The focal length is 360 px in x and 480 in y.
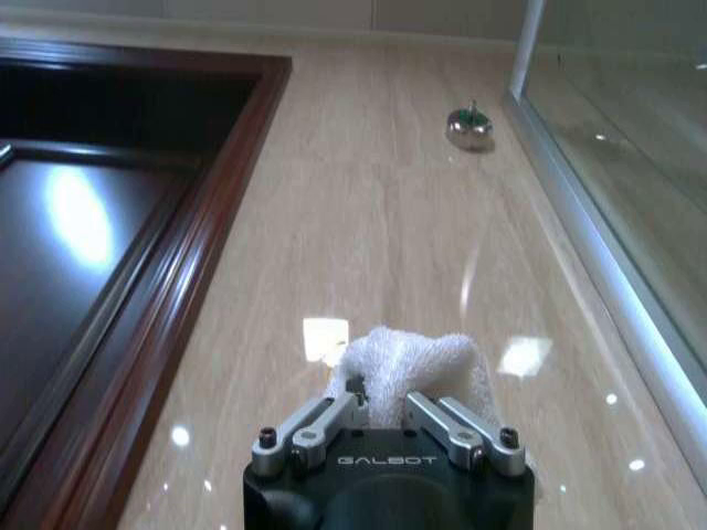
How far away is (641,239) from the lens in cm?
47.9

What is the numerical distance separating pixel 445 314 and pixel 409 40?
3.003ft

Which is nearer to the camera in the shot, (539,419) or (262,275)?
(539,419)

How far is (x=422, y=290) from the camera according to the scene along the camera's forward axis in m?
0.493

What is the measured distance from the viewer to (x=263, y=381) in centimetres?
40.3

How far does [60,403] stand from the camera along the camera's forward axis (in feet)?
1.622

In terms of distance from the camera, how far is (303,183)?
643mm

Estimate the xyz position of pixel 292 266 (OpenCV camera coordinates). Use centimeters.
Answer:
(-9.3, -0.5, 51.4)

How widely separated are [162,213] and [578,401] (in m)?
0.791

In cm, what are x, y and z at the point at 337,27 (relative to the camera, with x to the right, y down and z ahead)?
(-6.3, -59.0, 115.2)

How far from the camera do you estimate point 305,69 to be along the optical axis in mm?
998

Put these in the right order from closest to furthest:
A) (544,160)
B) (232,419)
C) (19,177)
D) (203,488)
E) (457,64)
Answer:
1. (203,488)
2. (232,419)
3. (544,160)
4. (19,177)
5. (457,64)

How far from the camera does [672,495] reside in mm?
341

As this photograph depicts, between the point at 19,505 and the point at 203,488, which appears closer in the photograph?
the point at 203,488

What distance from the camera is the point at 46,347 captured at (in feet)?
1.819

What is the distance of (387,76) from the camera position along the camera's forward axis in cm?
98.2

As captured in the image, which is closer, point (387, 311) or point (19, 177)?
point (387, 311)

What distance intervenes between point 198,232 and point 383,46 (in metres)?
0.843

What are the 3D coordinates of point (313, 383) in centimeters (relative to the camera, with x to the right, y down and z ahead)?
(-4.9, 9.4, 40.3)

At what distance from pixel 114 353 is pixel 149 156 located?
1.687ft

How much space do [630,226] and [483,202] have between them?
8.34 inches

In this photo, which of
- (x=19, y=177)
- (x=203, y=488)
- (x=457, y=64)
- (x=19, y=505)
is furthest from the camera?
(x=457, y=64)

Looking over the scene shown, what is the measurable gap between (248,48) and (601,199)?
98.6 cm
